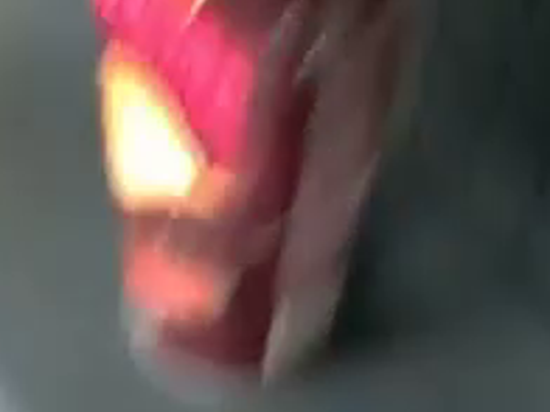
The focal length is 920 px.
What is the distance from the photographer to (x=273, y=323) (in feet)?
0.748

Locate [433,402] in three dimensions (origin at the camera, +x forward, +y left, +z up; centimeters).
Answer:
(28.4, -4.9, -6.1)

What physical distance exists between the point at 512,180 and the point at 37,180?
0.165 m

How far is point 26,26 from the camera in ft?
1.244

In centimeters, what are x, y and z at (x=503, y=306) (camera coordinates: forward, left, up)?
(29.8, -7.4, -3.3)

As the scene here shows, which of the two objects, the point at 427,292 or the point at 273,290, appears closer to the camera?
the point at 273,290

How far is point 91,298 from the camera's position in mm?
300

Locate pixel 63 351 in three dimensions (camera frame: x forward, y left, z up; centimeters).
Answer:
(28.7, 6.7, -4.6)

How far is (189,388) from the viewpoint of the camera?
0.925 ft

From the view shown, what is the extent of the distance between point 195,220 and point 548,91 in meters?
0.106

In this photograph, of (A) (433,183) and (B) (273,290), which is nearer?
(B) (273,290)

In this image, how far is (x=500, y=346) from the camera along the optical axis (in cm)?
29.6

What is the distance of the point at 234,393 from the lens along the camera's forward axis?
11.10 inches

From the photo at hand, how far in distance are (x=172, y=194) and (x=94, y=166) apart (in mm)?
151

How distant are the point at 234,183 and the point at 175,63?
0.030 metres

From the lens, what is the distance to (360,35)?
158 millimetres

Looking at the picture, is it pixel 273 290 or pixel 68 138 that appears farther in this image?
pixel 68 138

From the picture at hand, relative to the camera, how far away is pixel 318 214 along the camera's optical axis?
194 millimetres

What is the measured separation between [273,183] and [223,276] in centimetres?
3.5

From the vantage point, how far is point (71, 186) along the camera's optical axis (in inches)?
12.90
